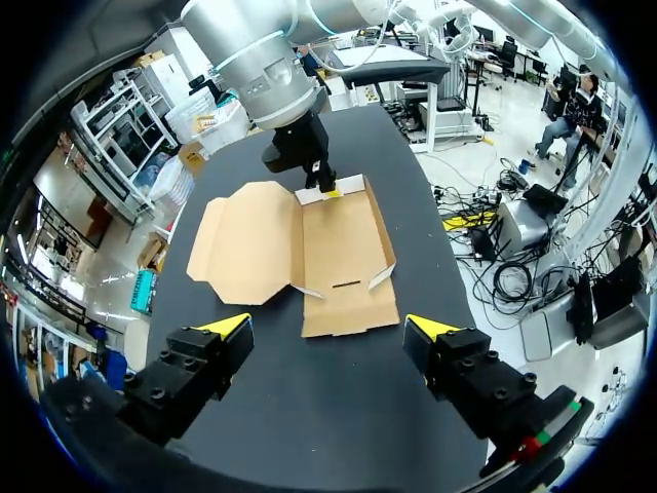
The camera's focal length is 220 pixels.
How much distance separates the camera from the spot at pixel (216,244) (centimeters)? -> About 32.4 centimeters
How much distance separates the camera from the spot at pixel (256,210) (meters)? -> About 0.372 meters
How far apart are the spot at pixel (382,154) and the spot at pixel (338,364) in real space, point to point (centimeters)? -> About 44.2 centimeters
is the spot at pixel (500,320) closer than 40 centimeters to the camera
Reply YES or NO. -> NO
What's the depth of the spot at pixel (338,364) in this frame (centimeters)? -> About 26.8 centimeters
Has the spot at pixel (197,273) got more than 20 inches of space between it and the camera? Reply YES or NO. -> NO
